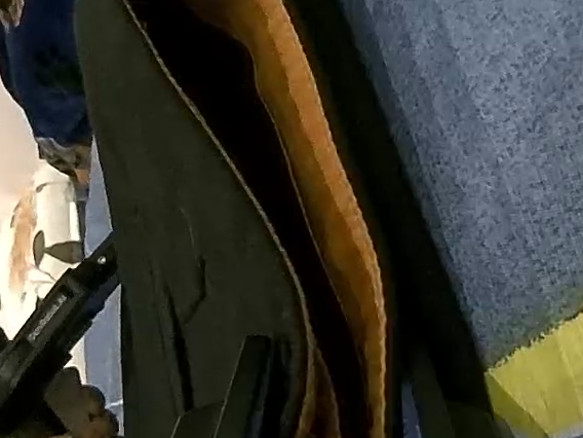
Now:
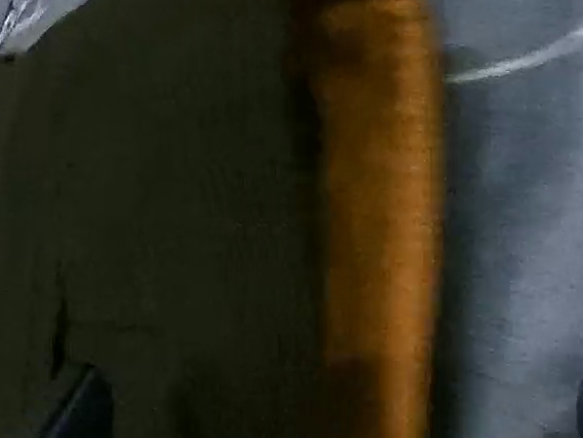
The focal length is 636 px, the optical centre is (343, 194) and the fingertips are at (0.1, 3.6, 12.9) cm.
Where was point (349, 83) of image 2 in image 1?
[241, 4]
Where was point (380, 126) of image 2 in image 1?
[257, 12]
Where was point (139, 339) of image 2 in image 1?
[211, 300]
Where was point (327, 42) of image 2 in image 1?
out of view
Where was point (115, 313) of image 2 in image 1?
[194, 288]
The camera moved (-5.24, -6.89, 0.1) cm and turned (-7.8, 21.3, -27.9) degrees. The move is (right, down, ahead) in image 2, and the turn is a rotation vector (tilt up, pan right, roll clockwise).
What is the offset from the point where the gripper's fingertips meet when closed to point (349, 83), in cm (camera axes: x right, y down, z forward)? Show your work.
Same point in image 1: (241, 4)
Lens distortion: small
Without the rotation = (241, 4) rotated by (7.8, -21.3, 27.9) degrees = (116, -214)
Shift in y = -214 − 83 = -297 px
Pixels from centre = -214 − 194 = -408 px
Depth = (focal length × move down − pixels from centre × move ahead) / shift = (636 × (-6.89) − (-408) × 0.1) / (-297) = (-4382.04 − (-40.8)) / (-297) = -4341.24 / (-297) = 14.6 cm
Right of the camera = (x − centre x) × depth / focal length = (349 − 343) × 14.6 / 636 = 0.1 cm
Down from the camera = (y − centre y) × depth / focal length = (83 − 194) × 14.6 / 636 = -2.5 cm
From the fingertips = (right, down, depth) − fingertips = (0.1, -2.5, 14.6) − (0.1, 3.6, 12.9) = (0.0, -6.1, 1.7) cm
Is that point where the fingertips would close? no
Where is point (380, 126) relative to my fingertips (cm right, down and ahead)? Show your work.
Same point in image 1: (257, 12)
Lens distortion: small
Without the rotation = (257, 12) rotated by (7.8, -21.3, 27.9) degrees = (130, -193)
Shift in y = -193 − 126 = -319 px
Pixels from centre = -193 − 194 = -387 px
Depth = (focal length × move down − pixels from centre × move ahead) / shift = (636 × (-6.89) − (-387) × 0.1) / (-319) = (-4382.04 − (-38.7)) / (-319) = -4343.34 / (-319) = 13.6 cm
Right of the camera = (x − centre x) × depth / focal length = (380 − 343) × 13.6 / 636 = 0.8 cm
Down from the camera = (y − centre y) × depth / focal length = (126 − 194) × 13.6 / 636 = -1.5 cm
From the fingertips = (right, down, depth) − fingertips = (0.8, -1.5, 13.6) − (0.1, 3.6, 12.9) = (0.7, -5.1, 0.7) cm
Is that point where the fingertips would close? no
